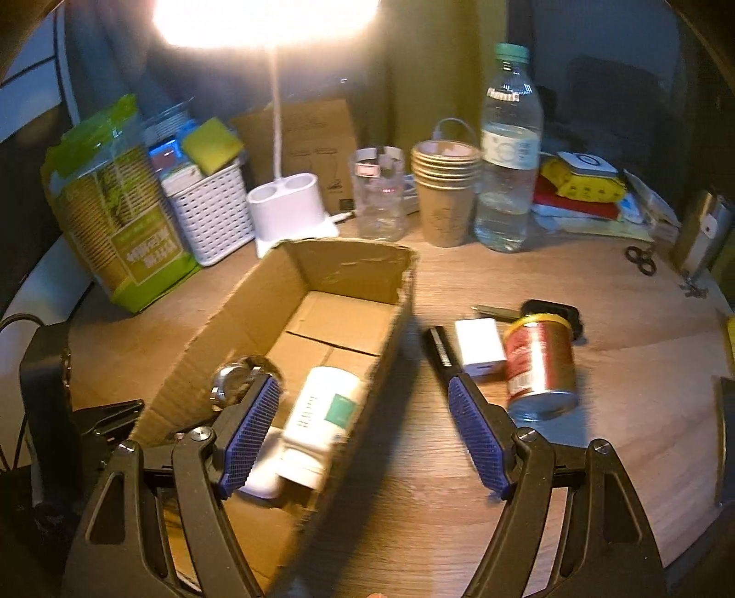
The straight-line distance between the surface at 417,336 and the surface at 558,161 is 355 mm.
The camera depth at the surface at 363,207 is 310 mm.
In the depth comparison of the surface at 215,452 and the surface at 243,158, the closer one is the surface at 215,452.
In this image, the depth of the surface at 417,336 is roughly 243 mm.
